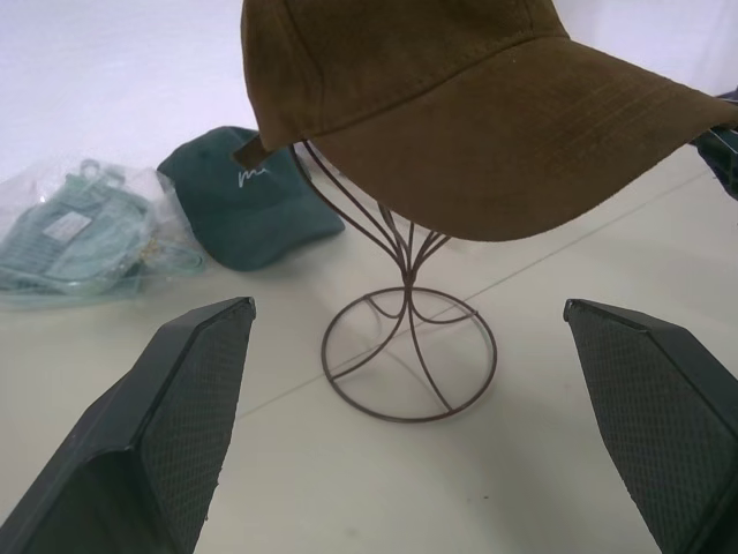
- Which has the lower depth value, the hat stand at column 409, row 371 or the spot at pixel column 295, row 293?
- The nearer one is the hat stand at column 409, row 371.
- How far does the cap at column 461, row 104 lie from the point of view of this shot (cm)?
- It's about 20.7 centimetres away.
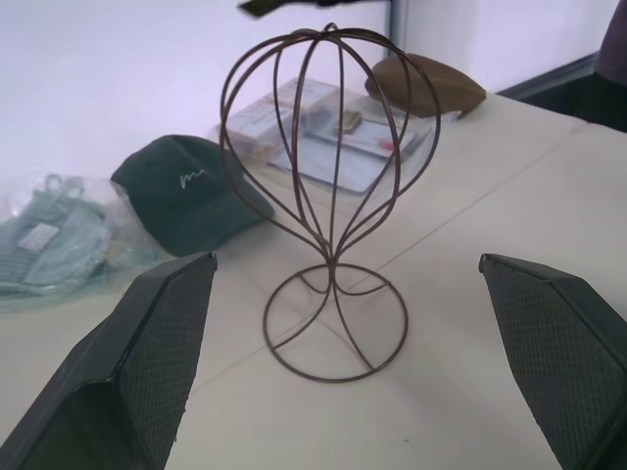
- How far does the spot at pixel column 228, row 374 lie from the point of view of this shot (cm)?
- It's about 38.1 centimetres away.
